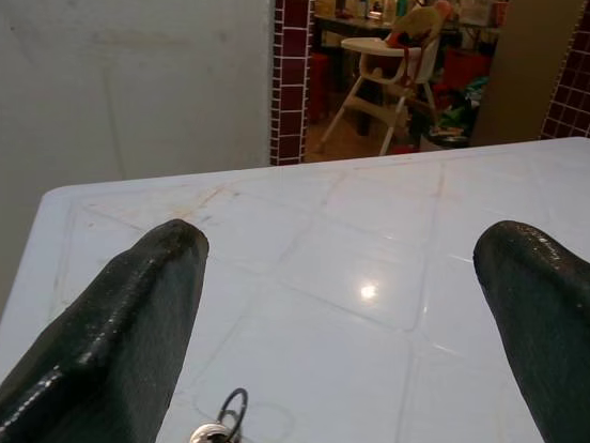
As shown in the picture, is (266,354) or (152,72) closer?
(266,354)

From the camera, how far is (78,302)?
2.66 inches

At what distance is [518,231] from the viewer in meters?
0.09

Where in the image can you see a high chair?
(387, 83)

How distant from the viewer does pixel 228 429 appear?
0.710ft

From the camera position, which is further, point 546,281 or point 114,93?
point 114,93

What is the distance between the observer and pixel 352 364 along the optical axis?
0.848 feet

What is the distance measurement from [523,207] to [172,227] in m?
0.47

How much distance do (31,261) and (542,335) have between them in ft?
1.18

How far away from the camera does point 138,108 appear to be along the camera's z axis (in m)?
0.82

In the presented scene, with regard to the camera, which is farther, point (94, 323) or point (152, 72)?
point (152, 72)

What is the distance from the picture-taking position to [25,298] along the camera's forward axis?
302 millimetres

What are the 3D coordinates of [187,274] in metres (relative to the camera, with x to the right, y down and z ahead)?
(-0.022, 0.011, 0.089)

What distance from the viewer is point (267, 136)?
0.90 meters

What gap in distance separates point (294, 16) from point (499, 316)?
804mm

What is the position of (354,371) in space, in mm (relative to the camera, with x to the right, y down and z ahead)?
(35, 88, 254)

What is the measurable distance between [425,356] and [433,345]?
13mm

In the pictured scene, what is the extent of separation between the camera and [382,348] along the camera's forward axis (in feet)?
0.89
